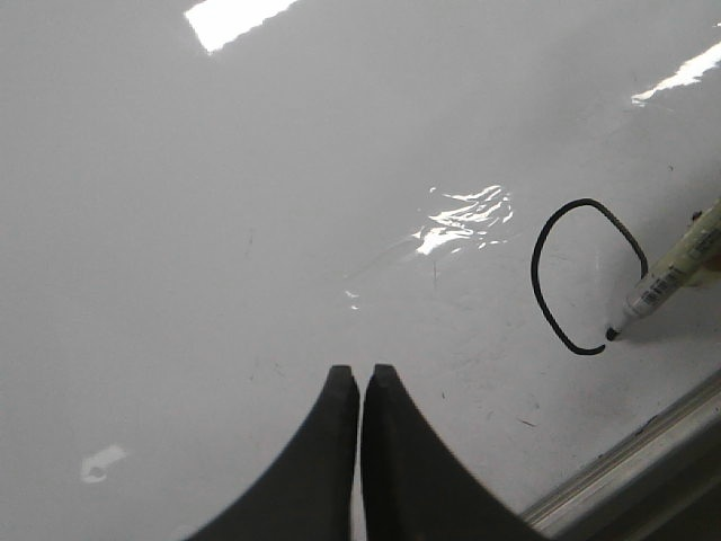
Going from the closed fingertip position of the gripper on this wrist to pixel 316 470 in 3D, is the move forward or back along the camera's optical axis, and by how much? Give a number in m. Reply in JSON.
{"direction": "back", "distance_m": 0.042}

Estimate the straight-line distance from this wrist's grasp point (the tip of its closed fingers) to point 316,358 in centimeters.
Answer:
18.3

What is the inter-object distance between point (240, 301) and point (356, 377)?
0.206m

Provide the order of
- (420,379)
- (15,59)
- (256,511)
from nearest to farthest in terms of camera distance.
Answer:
(256,511) < (420,379) < (15,59)

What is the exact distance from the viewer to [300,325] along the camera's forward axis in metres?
0.298

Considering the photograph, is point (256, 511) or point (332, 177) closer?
point (256, 511)

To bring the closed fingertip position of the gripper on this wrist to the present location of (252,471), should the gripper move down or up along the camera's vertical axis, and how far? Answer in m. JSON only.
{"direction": "down", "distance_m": 0.083}

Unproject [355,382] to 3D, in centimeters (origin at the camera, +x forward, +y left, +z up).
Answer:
(10.1, 0.1, -2.4)

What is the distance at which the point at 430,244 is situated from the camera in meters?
0.302

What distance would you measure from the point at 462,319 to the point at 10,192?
255 millimetres

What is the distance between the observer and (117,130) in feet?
1.018

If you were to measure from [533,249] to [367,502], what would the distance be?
229mm

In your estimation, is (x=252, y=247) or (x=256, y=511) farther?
(x=252, y=247)

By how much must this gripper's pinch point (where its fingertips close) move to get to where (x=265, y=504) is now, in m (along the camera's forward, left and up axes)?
(-0.050, 0.011, 0.003)

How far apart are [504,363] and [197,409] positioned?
163 millimetres

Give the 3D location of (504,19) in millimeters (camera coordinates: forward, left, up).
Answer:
(315, -81, 129)

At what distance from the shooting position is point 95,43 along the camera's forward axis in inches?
12.46

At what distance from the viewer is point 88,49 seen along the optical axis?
0.316 meters

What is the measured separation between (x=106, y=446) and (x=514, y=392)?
0.703 ft

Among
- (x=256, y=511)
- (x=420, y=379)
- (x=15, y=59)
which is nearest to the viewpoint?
(x=256, y=511)

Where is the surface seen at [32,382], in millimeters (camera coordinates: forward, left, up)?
(294, 172, -70)

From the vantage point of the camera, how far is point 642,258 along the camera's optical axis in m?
0.301

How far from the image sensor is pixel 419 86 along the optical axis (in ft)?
1.024

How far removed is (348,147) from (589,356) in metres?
0.172

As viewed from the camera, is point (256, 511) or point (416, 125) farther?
point (416, 125)

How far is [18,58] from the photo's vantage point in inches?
12.42

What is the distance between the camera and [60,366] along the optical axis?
29.5 cm
